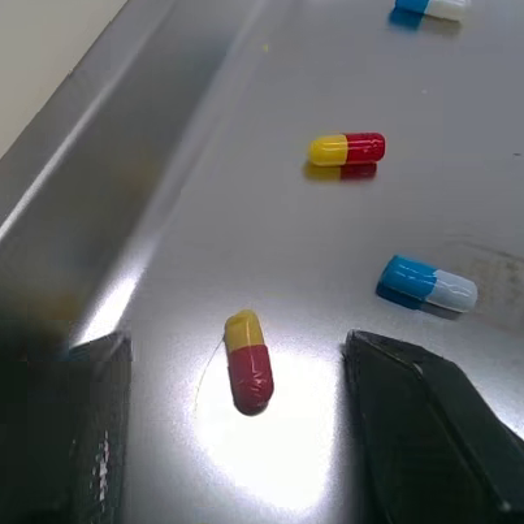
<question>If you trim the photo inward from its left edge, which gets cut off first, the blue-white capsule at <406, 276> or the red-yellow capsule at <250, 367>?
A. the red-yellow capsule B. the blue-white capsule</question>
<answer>A.</answer>
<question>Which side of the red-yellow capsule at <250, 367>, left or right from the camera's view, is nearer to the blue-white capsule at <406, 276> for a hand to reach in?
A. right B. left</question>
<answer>A.</answer>
